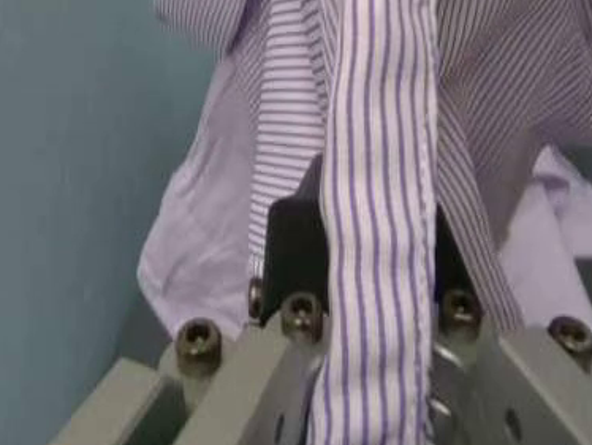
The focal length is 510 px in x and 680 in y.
Distance of the shirt at (382, 222) from camera < 4.5 cm?
1: Yes
2: No
Answer:
2
Distance of point (116, 165) from camera < 100 cm?
1: Yes
2: No
Answer:
1
Distance of point (27, 192) from camera < 100 cm?
1: Yes
2: No
Answer:
1
